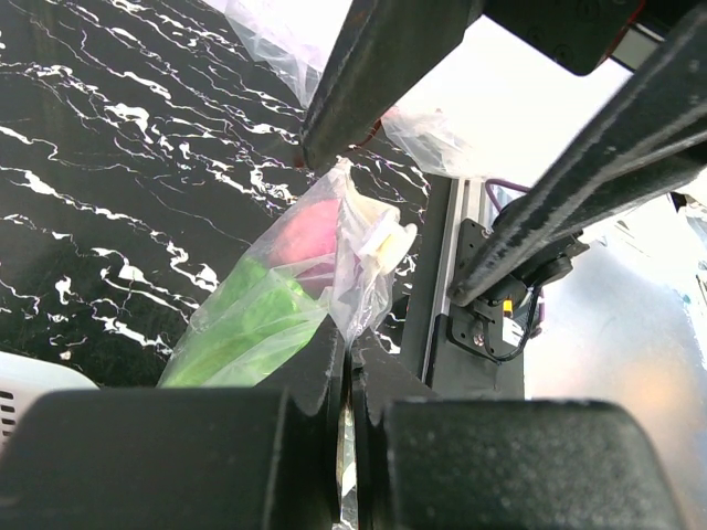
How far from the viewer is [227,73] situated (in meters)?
0.538

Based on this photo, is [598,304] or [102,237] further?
[598,304]

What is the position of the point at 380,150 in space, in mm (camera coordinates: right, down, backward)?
(35, -164, -597)

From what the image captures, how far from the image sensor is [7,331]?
0.296 metres

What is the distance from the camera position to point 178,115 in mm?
467

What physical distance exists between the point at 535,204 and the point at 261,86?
1.779ft

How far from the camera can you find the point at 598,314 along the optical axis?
24.98 inches

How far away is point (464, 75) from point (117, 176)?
0.461 metres

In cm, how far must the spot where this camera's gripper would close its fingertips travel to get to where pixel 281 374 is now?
6.2

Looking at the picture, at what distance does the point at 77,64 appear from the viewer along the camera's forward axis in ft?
1.448

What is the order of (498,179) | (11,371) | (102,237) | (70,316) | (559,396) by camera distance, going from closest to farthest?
1. (11,371)
2. (70,316)
3. (102,237)
4. (559,396)
5. (498,179)

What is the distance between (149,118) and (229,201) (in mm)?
124

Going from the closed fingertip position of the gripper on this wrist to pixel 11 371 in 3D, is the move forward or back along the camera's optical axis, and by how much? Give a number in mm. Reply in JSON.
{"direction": "forward", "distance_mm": 50}

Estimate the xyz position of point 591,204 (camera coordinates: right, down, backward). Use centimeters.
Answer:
(6.1, -1.7, -11.1)

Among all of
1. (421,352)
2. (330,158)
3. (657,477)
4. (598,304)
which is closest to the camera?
(657,477)

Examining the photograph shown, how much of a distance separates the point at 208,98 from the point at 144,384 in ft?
1.111

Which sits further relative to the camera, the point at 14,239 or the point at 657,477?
the point at 14,239

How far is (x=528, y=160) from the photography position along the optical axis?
1.971 ft

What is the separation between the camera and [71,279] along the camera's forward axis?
33.2cm

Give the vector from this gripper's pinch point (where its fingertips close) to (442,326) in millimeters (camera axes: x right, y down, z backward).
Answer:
(98, 44, -328)

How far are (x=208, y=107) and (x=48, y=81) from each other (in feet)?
0.497

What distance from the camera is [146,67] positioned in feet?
1.579

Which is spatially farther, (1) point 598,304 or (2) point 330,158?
(1) point 598,304

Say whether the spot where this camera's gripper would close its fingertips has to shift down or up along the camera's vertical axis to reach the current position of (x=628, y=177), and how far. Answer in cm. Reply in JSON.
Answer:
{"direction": "up", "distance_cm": 4.3}

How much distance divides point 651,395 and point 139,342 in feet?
2.111

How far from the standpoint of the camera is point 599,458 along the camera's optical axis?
0.030 m

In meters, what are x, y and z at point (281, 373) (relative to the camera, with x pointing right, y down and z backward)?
(-0.015, 0.022, -0.089)
